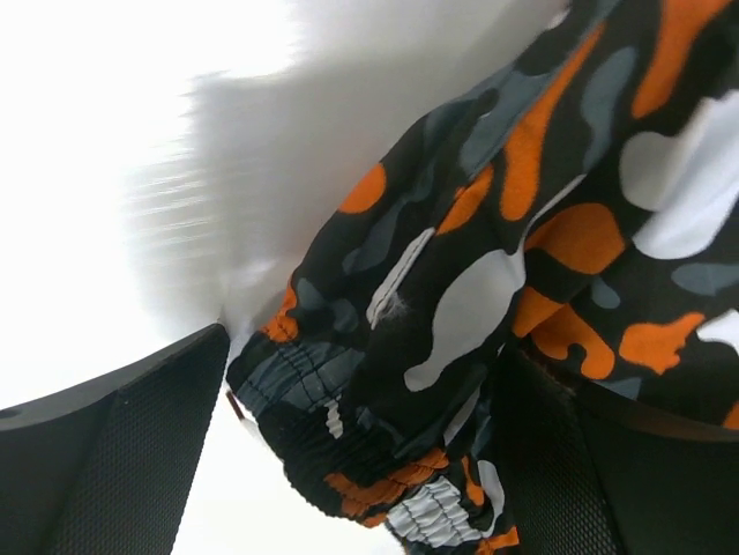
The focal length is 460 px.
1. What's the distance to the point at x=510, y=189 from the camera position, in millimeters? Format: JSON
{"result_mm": 96}
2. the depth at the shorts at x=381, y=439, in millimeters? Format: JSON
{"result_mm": 113}
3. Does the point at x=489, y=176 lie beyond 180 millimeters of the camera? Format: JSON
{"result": false}
